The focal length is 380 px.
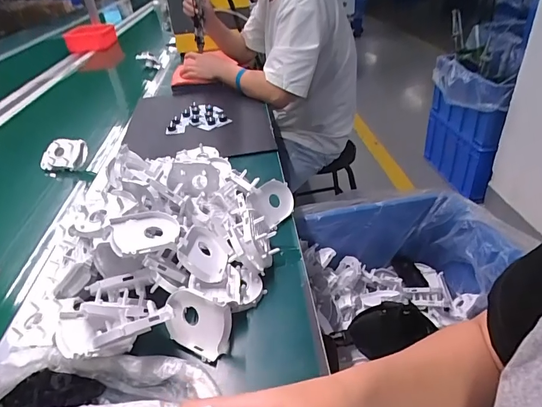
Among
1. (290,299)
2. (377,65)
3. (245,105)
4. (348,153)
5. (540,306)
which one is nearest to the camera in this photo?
(540,306)

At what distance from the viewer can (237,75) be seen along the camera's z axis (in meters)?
1.106

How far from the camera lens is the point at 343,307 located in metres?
0.822

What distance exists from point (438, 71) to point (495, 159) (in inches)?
17.04

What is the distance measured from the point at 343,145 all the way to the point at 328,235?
47.3cm

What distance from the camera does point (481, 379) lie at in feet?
1.051

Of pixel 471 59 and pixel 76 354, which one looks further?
pixel 471 59

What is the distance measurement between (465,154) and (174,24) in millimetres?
1268

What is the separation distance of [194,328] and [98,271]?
16.3 centimetres

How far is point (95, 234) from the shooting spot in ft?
1.622

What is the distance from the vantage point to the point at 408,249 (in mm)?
954

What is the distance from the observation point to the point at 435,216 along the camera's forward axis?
0.889 metres

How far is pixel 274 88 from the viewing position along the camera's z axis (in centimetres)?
103.7

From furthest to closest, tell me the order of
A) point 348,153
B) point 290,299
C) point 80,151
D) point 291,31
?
point 348,153 → point 291,31 → point 80,151 → point 290,299

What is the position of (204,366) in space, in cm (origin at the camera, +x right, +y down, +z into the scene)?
(-7.3, 17.9, 42.0)

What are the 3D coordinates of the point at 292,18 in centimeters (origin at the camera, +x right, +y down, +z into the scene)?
(4.9, -42.0, 86.7)

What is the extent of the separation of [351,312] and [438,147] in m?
1.121

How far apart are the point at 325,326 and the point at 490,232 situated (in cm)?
38.1

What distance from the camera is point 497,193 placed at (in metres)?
1.510

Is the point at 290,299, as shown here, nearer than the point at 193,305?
No

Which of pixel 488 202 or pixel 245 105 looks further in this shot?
pixel 488 202

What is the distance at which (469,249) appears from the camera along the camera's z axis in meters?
0.778

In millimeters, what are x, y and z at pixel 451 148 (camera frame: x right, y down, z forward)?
(759, -233, 1609)
